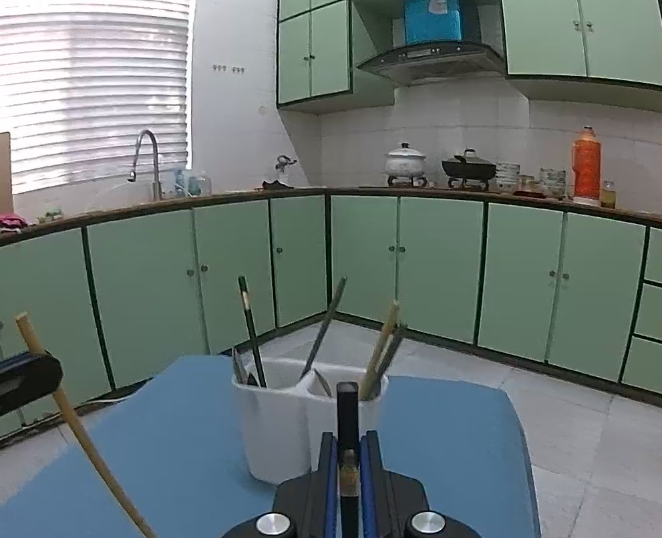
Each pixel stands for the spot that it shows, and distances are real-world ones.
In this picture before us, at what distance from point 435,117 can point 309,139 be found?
0.975 meters

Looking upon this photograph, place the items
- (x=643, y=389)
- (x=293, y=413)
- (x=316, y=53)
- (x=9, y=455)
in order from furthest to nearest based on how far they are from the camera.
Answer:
(x=316, y=53) → (x=643, y=389) → (x=9, y=455) → (x=293, y=413)

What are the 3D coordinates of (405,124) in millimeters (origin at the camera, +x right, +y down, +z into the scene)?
(476, -971, 2587)

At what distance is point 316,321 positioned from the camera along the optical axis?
2.471 metres

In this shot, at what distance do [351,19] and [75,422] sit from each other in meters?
2.604

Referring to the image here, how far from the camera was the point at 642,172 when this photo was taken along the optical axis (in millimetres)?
1661

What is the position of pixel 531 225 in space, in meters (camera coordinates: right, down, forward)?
(0.862, -0.215, 1.635)

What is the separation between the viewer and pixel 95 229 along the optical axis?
1.412m

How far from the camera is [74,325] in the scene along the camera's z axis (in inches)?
54.04

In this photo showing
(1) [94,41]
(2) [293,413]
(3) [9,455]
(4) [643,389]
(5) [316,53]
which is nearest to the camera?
(2) [293,413]

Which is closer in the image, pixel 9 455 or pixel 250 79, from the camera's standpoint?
pixel 9 455

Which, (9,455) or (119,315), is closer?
(9,455)

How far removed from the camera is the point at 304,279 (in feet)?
7.658

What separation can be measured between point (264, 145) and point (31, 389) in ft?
8.854

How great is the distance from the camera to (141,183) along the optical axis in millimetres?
2048

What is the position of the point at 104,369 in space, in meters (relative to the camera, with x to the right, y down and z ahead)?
(-0.942, 0.380, 1.477)

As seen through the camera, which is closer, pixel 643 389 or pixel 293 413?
pixel 293 413

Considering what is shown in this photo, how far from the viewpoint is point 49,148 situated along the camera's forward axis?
162.8cm

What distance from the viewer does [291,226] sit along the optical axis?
220.9 cm

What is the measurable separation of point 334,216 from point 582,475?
184.3 cm

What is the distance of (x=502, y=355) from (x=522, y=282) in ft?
1.253

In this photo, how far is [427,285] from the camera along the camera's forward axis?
6.732 feet

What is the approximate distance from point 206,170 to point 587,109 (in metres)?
2.194
